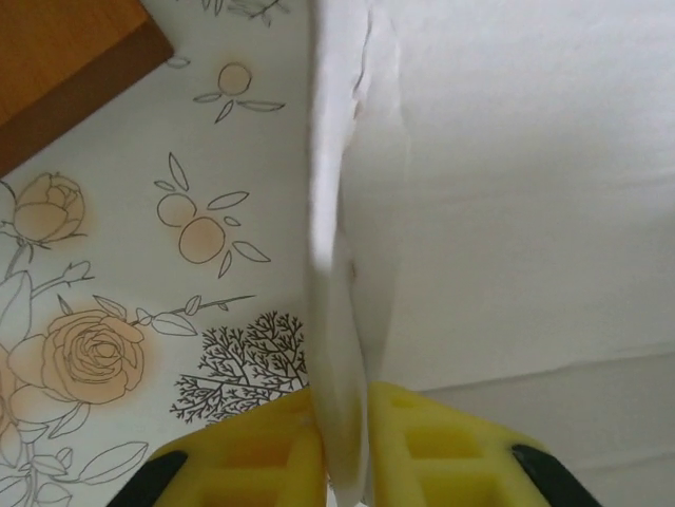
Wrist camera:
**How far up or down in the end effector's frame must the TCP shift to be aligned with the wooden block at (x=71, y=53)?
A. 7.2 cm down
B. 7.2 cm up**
B.

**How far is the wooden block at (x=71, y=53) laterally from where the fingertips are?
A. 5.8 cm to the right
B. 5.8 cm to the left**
B.

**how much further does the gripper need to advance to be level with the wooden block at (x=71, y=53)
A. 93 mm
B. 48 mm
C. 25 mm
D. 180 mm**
C.

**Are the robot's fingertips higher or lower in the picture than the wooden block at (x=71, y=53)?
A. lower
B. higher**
A.

